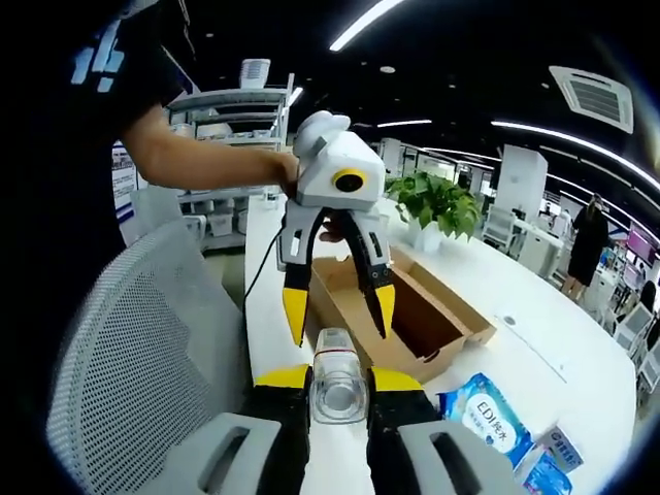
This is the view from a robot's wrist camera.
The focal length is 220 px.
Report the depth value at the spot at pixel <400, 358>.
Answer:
33.8 cm
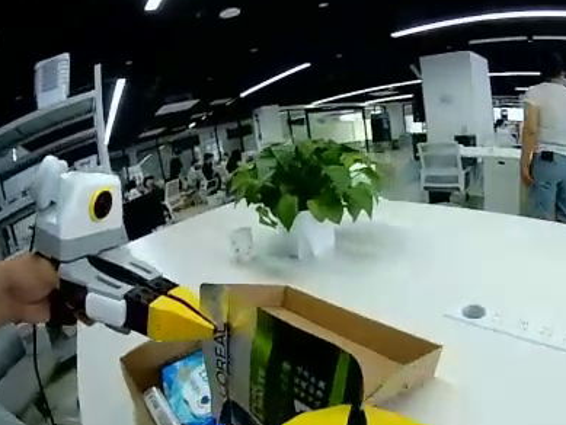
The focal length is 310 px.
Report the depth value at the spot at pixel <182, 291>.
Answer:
22.7 cm
